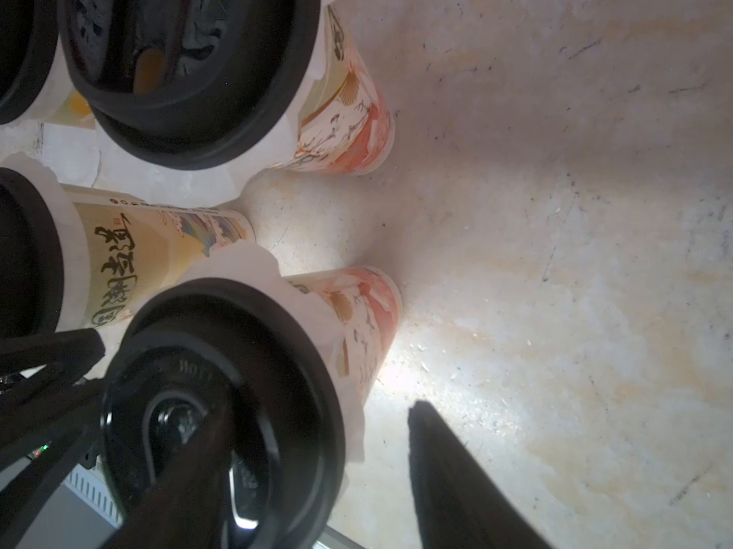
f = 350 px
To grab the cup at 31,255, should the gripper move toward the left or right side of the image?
Left

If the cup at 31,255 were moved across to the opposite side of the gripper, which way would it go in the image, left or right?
Right

